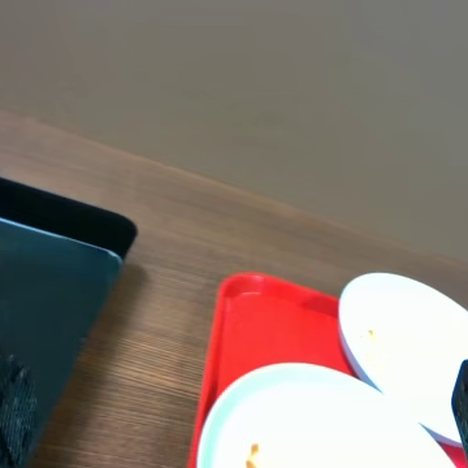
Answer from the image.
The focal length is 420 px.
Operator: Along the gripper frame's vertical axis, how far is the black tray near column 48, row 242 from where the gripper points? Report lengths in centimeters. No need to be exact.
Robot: The TCP, moving up or down in the gripper's frame to center on the black tray near column 48, row 242, needs to go 10 centimeters down.
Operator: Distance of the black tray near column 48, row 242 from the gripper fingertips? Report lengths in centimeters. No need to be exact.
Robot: Distance is 33 centimeters.
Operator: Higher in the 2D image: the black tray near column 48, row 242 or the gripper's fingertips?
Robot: The black tray near column 48, row 242 is higher in the 2D image.
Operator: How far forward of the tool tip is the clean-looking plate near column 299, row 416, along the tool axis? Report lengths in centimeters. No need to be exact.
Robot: About 14 centimeters along the axis.
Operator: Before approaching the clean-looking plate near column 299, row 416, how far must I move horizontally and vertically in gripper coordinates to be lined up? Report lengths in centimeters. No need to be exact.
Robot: Shift 4 centimeters to the right and 18 centimeters down.
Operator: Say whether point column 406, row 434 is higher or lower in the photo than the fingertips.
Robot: Point column 406, row 434 is lower in the photo.
